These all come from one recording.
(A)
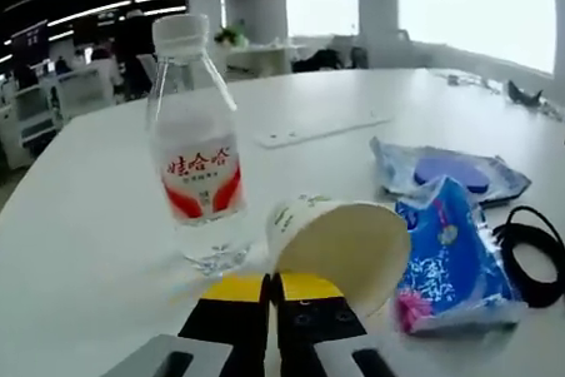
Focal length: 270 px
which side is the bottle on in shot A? Left
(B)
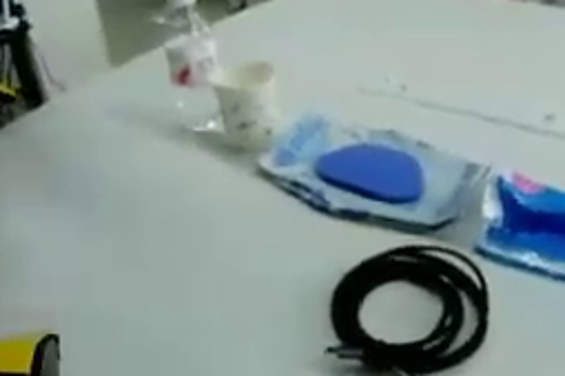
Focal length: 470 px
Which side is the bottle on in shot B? Left
